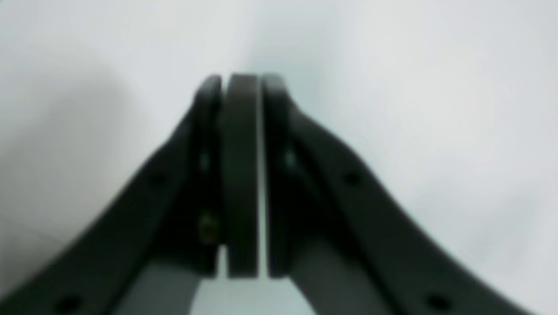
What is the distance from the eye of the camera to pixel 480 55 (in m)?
0.210

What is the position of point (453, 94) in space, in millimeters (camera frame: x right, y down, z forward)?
(73, -27, 204)

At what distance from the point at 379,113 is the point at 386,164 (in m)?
0.021

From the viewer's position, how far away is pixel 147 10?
195mm

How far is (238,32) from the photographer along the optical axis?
0.198 meters

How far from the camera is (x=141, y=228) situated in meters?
0.071

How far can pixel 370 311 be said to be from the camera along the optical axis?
0.216 feet

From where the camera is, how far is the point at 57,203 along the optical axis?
0.563 ft

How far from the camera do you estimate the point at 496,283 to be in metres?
0.186

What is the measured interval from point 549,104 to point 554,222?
0.050 metres

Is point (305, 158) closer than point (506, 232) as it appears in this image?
Yes

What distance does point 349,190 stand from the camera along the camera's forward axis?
80 mm

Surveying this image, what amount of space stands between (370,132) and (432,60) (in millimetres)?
44

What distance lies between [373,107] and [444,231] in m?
0.055

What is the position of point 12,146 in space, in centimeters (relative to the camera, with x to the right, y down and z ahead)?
(-10.0, -0.4, 17.5)

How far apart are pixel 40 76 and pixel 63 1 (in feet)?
0.114

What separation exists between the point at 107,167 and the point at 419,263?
139 millimetres

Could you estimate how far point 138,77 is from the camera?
0.615ft

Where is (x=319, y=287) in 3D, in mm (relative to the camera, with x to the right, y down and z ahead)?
(7, 24, 89)

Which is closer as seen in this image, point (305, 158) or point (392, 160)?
point (305, 158)
